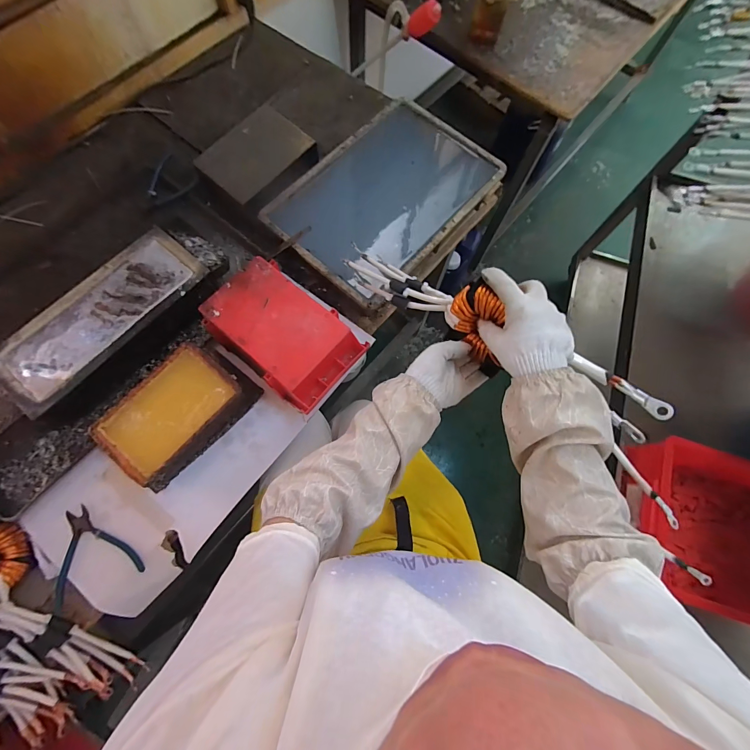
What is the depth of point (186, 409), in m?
0.540
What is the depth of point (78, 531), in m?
0.527
